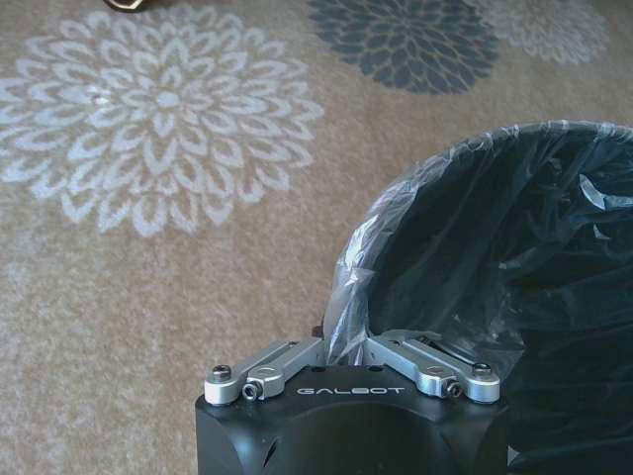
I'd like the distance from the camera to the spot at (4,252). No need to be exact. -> Estimated at 0.43 meters.
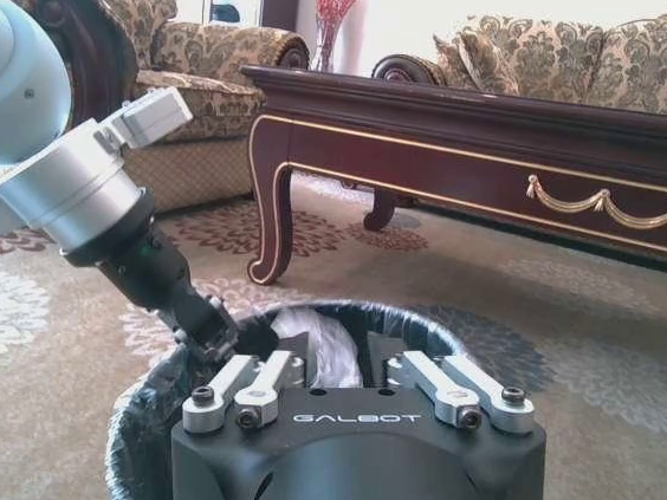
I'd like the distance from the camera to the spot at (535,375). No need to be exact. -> Estimated at 0.93 meters.
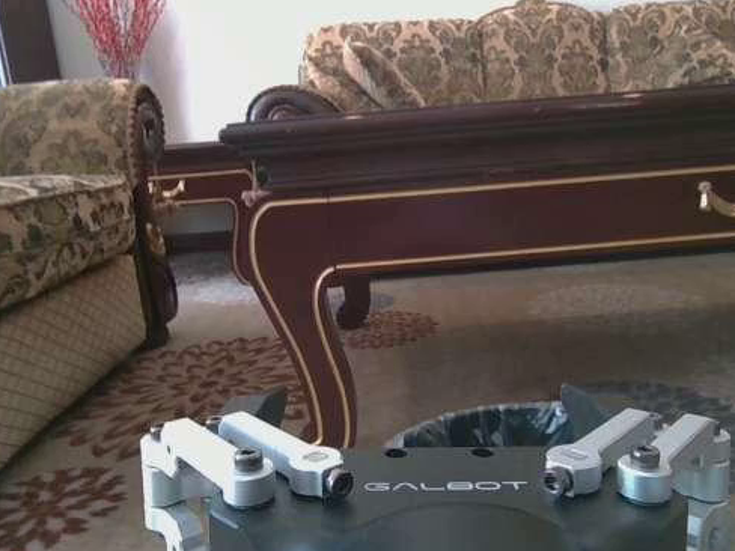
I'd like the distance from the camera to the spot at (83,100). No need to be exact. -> Estimated at 1.37 meters.
